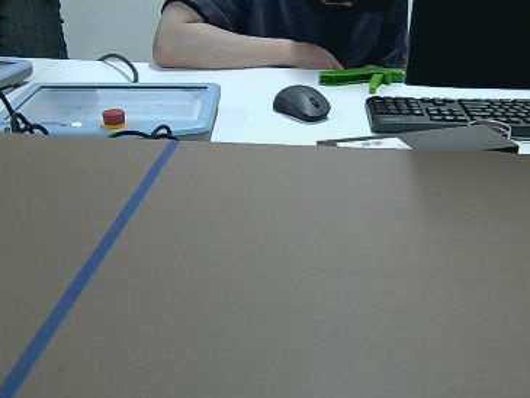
Depth of the spot at pixel (41, 372) from the viewer? Give it in centimeters. A rough figure will do.

Estimated at 37 cm.

Depth of the spot at pixel (32, 301) from the viewer? Give it in centimeters. A rough figure will do.

Approximately 43 cm.

How far does the camera sit from the spot at pixel (112, 156)? Give it in centimeters. A rough figure will do.

About 64 cm.

is the spot at pixel (14, 377) nearer to camera compared to the spot at pixel (27, 138)
Write 1 for yes and 0 for no.

1

Tell me if the spot at pixel (405, 246) is farther away than the spot at pixel (107, 164). Write 1 for yes and 0 for no.

0

